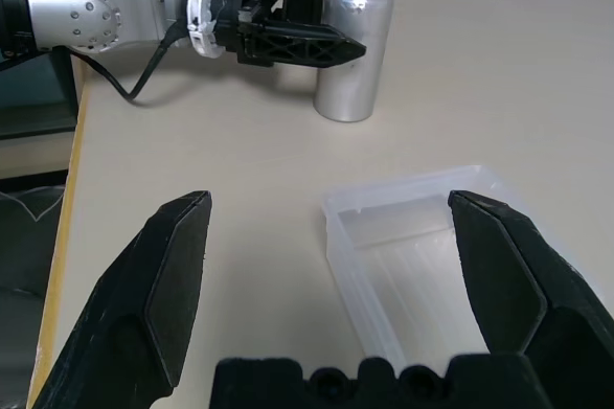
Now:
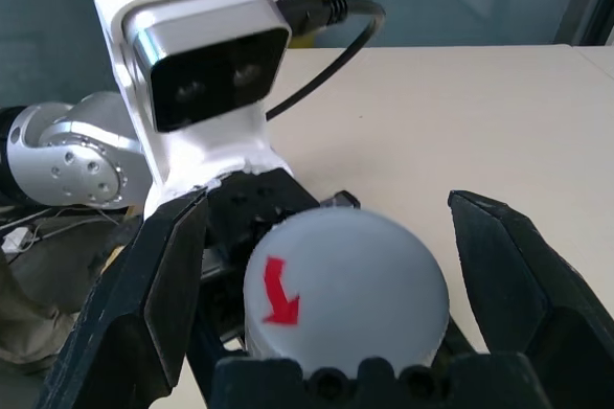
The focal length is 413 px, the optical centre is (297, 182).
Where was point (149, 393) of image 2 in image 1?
on the gripper
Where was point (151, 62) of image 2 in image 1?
out of view
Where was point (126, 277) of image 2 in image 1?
on the gripper
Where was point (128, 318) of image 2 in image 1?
on the gripper
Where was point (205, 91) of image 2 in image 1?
out of view
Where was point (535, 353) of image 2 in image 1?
on the gripper
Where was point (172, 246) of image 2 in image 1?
on the gripper
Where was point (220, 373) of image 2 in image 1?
on the gripper
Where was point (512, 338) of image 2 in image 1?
on the gripper
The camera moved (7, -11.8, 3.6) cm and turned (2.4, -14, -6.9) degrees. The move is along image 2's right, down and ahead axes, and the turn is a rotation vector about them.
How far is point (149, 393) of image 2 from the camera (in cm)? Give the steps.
Match in image 1: it moves with the camera, so can't triangulate
Depth ~ 8.1 cm
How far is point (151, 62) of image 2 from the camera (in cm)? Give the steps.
Match in image 1: out of view, so can't triangulate
Depth ~ 11.4 cm
